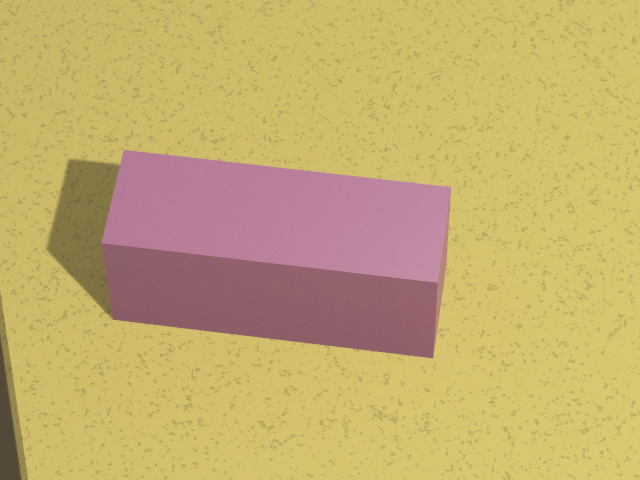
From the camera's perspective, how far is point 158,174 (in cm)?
69.6

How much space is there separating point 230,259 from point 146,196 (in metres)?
0.033

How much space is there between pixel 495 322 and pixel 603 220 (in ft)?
0.167

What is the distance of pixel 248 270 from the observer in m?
0.683

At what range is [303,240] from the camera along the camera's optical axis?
683mm

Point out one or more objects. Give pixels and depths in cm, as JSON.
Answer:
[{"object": "block", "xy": [277, 253], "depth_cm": 68.0}]

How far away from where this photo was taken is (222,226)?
0.686 meters

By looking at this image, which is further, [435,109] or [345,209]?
[435,109]

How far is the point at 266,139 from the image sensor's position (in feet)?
2.475

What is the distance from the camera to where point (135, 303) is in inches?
27.85

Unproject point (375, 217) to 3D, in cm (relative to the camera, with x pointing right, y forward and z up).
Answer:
(1.6, 68.7, 0.6)

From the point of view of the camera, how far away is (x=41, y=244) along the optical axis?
733 millimetres

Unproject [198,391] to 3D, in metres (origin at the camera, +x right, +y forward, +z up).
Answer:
(-0.036, 0.703, -0.045)

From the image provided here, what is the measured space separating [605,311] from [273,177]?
0.109 metres

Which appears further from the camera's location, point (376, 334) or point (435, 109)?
point (435, 109)

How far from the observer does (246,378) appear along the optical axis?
0.705m

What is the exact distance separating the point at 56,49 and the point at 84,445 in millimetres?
148
